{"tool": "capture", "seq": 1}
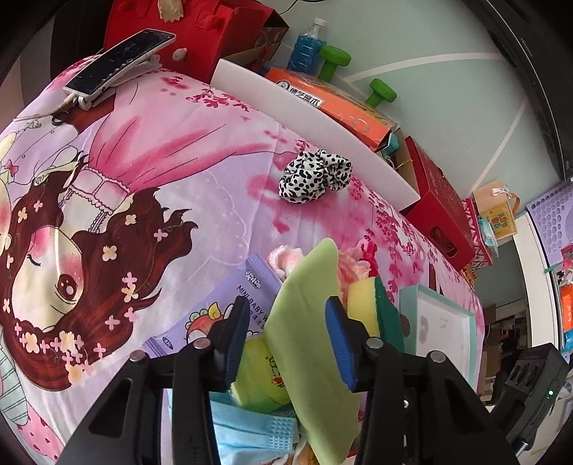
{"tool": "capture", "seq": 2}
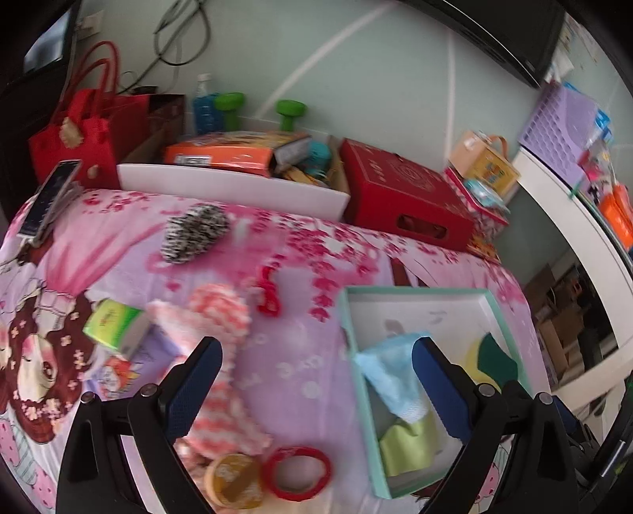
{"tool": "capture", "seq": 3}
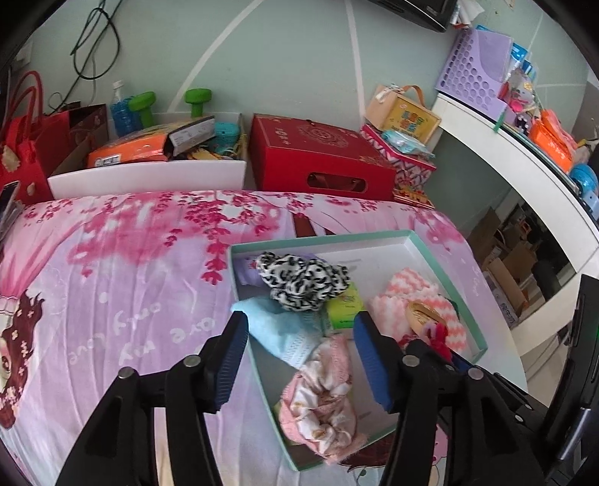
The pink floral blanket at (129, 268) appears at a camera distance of 0.223 m.
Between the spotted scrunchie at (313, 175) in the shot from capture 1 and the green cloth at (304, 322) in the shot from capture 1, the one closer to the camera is the green cloth.
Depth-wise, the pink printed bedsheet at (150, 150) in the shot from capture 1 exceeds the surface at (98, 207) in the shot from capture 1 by 0.040 m.
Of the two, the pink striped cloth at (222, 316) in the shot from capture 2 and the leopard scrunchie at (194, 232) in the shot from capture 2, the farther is the leopard scrunchie.
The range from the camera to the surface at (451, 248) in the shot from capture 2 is 0.548 m.
